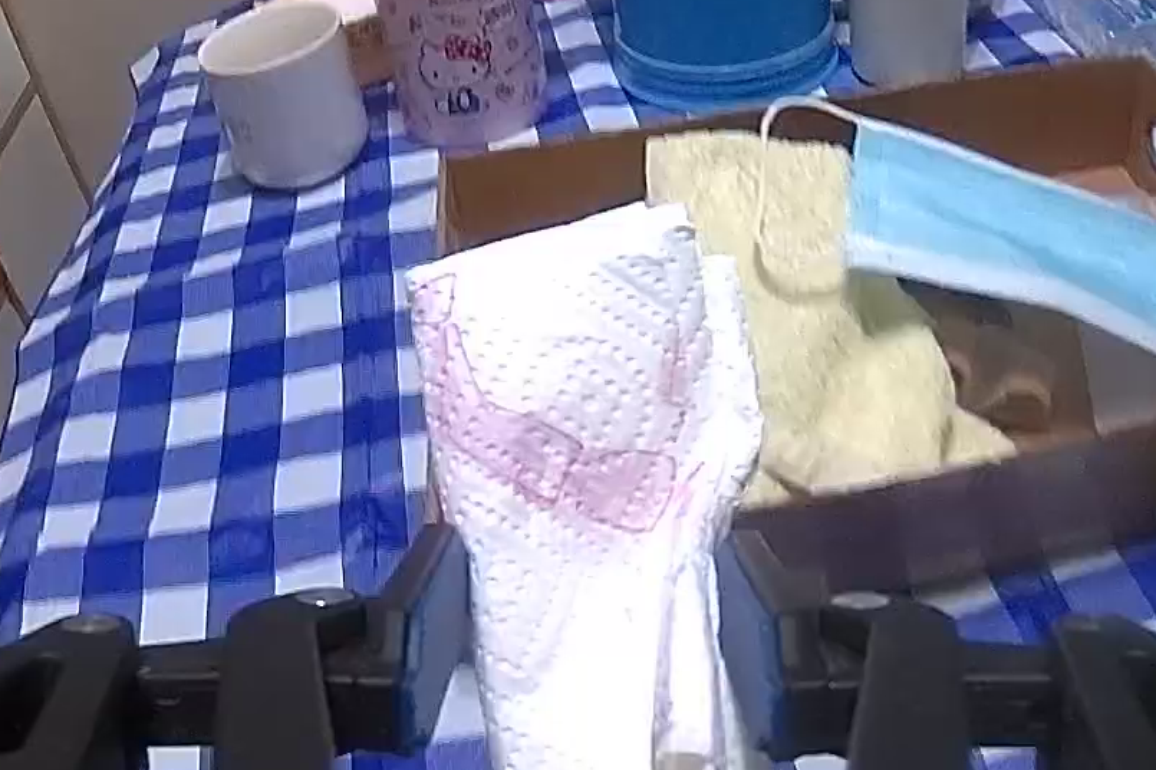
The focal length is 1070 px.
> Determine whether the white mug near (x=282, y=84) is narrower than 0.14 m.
yes
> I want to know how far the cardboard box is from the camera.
0.475 m
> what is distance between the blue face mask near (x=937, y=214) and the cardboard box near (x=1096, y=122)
0.164 m
